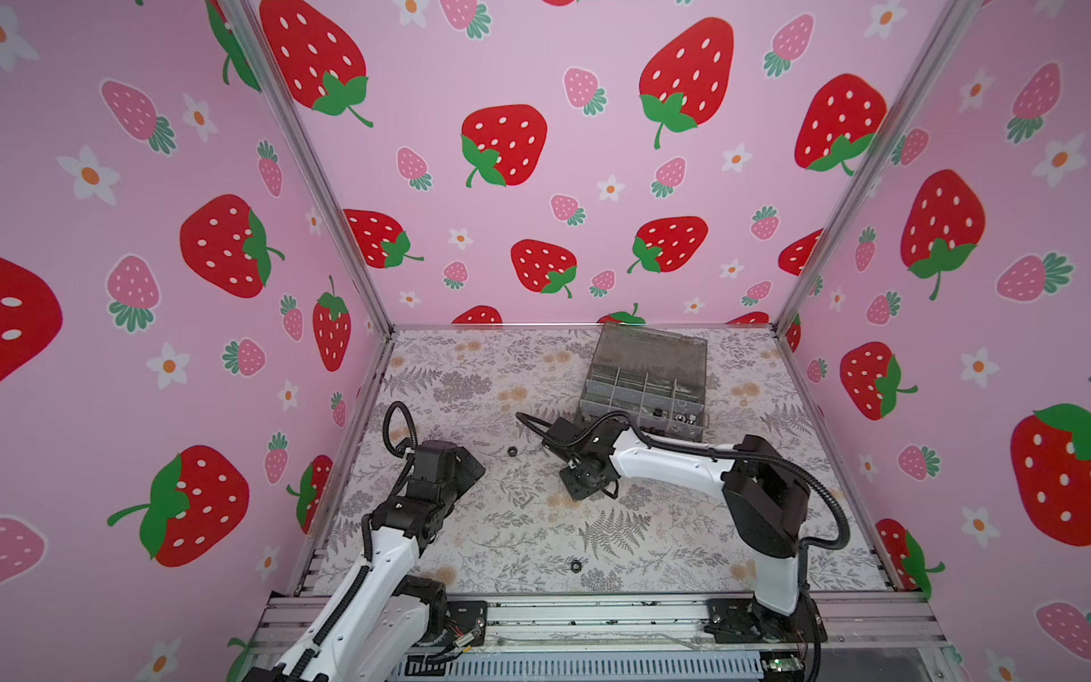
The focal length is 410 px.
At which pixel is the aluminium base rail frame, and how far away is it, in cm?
(517, 624), 76.6 cm
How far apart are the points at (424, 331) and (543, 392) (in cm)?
42.2
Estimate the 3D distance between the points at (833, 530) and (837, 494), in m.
0.09
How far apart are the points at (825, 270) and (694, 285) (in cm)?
32.7
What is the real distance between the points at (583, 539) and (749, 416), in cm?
51.7
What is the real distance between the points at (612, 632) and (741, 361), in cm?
76.0
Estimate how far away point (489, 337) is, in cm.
121.0
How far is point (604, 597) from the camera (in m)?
0.79
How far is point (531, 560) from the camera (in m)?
0.83
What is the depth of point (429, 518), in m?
0.58
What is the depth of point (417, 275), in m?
1.12
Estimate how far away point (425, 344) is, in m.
1.19
